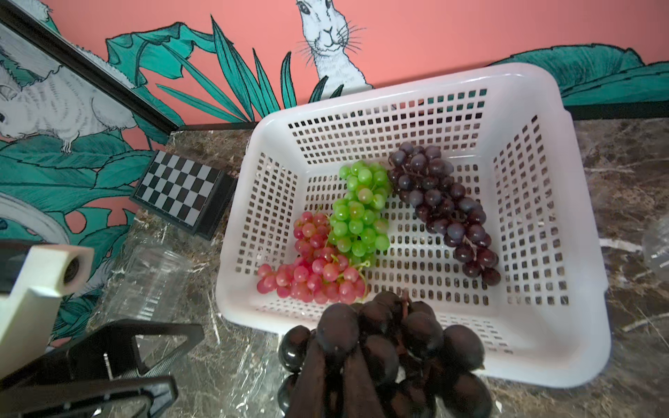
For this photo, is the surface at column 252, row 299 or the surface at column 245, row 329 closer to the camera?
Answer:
the surface at column 252, row 299
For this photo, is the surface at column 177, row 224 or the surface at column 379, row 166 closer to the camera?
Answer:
the surface at column 379, row 166
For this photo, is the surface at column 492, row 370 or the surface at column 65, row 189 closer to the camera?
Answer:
the surface at column 492, row 370
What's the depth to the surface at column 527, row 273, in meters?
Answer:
0.236 metres
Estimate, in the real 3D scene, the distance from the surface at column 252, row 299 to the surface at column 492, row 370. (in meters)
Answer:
0.247 metres
